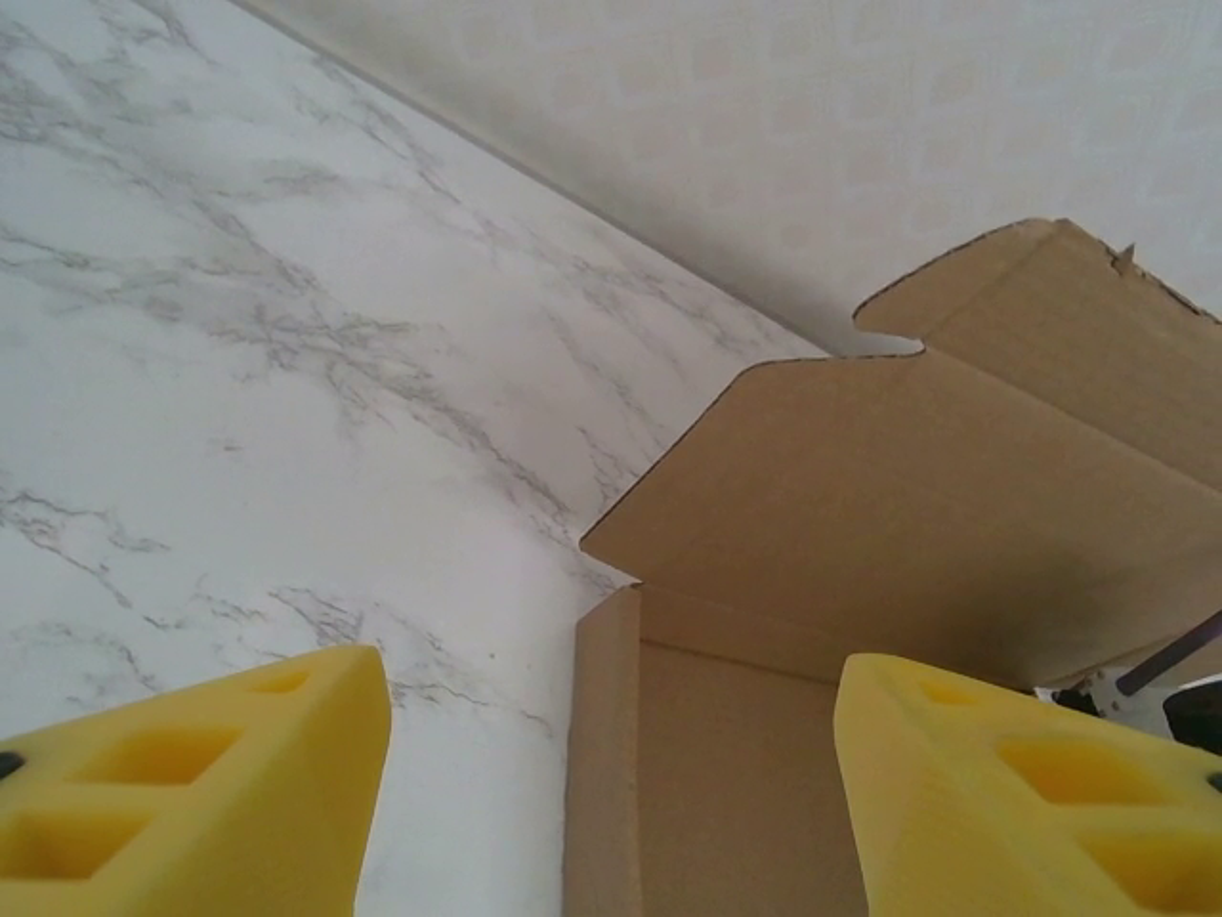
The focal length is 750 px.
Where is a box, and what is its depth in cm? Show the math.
Pixel: (990, 505)
Edges: (565, 850), (1193, 306)
Span in pixels = √((1193 − 565)² + (850 − 306)²) = 831 px
Physical span ≈ 28.3 cm
Distance = focal length × physical span / span in pixels = 750 × 28.3 / 831 = 25.5 cm
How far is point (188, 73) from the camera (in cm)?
40.1
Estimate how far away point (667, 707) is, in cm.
35.7
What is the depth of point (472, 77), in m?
0.492
